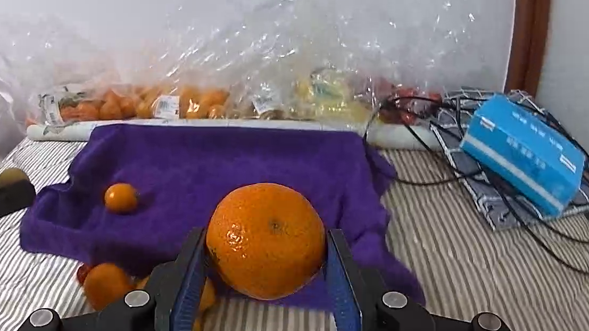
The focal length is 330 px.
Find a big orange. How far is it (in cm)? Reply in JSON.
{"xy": [264, 232], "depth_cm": 10.4}
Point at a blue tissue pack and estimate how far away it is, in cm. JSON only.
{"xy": [506, 138], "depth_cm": 28.9}
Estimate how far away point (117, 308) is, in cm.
7.1
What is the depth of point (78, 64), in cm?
45.5
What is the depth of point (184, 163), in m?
0.40
